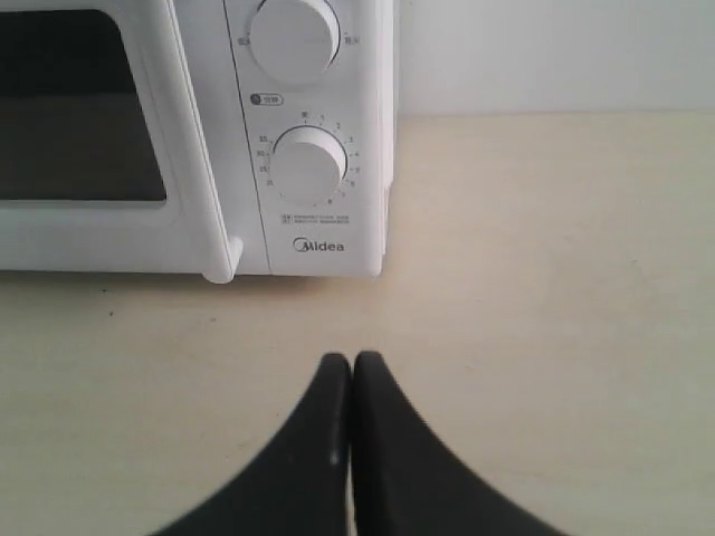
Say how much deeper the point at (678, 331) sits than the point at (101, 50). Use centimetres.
Roughly 4.5 centimetres.
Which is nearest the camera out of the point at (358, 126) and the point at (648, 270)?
The point at (358, 126).
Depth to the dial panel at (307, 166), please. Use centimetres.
Roughly 31.8 centimetres.
